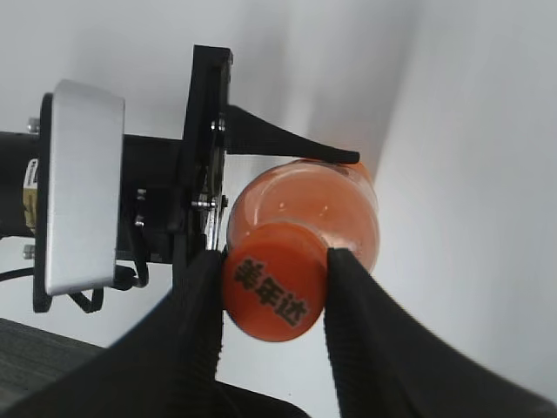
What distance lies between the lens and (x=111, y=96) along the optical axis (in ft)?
0.501

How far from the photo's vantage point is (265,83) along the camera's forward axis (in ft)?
1.149

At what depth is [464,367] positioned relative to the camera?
0.219 feet

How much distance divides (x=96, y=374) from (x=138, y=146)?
156 millimetres

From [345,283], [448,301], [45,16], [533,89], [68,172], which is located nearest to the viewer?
[345,283]

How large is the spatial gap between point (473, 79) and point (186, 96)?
8.95 inches

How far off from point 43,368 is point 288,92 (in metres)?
1.405

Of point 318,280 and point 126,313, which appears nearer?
point 318,280

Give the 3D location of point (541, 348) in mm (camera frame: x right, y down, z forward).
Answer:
(202, 121, 333)

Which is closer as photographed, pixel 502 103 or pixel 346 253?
pixel 346 253

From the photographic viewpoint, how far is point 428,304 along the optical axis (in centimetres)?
34.7

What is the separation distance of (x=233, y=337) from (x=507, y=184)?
0.261 meters

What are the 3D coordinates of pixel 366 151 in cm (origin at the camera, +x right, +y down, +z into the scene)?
(6.9, -3.2, 34.0)

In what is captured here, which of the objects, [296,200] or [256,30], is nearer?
[296,200]

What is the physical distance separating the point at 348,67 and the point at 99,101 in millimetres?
228

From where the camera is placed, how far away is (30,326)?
433mm

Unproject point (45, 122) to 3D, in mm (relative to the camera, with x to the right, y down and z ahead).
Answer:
(-79, -24, 145)

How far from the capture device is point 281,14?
339 millimetres

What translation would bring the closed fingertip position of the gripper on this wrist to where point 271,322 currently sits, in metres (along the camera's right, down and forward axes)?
(-0.001, 0.010, -0.006)

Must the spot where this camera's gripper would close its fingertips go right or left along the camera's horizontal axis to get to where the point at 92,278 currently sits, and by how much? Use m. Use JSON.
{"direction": "left", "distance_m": 0.065}

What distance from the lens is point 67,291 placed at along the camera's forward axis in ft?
0.499

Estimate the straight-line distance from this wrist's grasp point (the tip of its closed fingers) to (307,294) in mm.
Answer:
12

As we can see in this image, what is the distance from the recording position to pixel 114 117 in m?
0.149

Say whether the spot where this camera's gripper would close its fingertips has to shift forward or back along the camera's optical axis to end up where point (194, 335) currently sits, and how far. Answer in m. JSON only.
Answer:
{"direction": "back", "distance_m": 0.041}

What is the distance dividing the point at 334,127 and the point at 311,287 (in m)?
0.246

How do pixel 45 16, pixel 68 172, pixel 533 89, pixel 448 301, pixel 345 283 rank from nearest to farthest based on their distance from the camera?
1. pixel 345 283
2. pixel 68 172
3. pixel 533 89
4. pixel 448 301
5. pixel 45 16

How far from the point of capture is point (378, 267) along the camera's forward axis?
1.154ft
